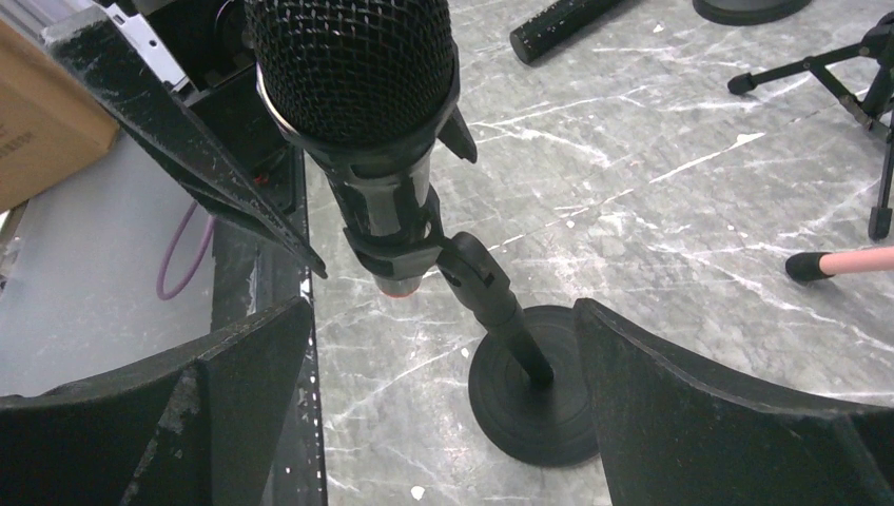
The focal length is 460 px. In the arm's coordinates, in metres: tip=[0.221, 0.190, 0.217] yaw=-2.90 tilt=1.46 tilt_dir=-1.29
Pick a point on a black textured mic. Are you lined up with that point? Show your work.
Black textured mic: at (358, 67)
Going straight down, the gripper lands at: (547, 434)
Offset right in the picture ≈ 0.010 m (measured in the arm's xy plane; from this camera angle, the point appears left of the landing spot)
Offset up in the picture ≈ 0.021 m
Picture right, in the arm's axes = (cos(yaw), sin(yaw)) = (cos(-2.90), sin(-2.90)) = (-0.971, -0.239)
Picture up, in the arm's axes = (-sin(yaw), cos(yaw)) = (0.239, -0.971)
Move = offset right * picture right + offset up * picture up = 0.010 * (-0.971, -0.239) + 0.021 * (0.239, -0.971) = (-0.005, -0.023) m
Target = tip + move = (0.221, 0.190) + (-0.005, -0.023) = (0.216, 0.167) m
Length of the move = sqrt((-0.005)^2 + (-0.023)^2) = 0.024 m
Lined up (within 0.02 m)? 0.024 >= 0.02, so no
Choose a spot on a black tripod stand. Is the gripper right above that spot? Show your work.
Black tripod stand: at (865, 47)
Going straight down, the gripper lands at: (547, 434)
Offset right in the picture ≈ 0.252 m
Offset up in the picture ≈ 0.219 m
Picture right, in the arm's axes = (cos(yaw), sin(yaw)) = (cos(-2.90), sin(-2.90)) = (-0.971, -0.239)
Picture up, in the arm's axes = (-sin(yaw), cos(yaw)) = (0.239, -0.971)
Move = offset right * picture right + offset up * picture up = 0.252 * (-0.971, -0.239) + 0.219 * (0.239, -0.971) = (-0.192, -0.273) m
Target = tip + move = (0.221, 0.190) + (-0.192, -0.273) = (0.029, -0.083) m
Length of the move = sqrt((-0.192)^2 + (-0.273)^2) = 0.334 m
Lined up (within 0.02 m)? 0.334 >= 0.02, so no
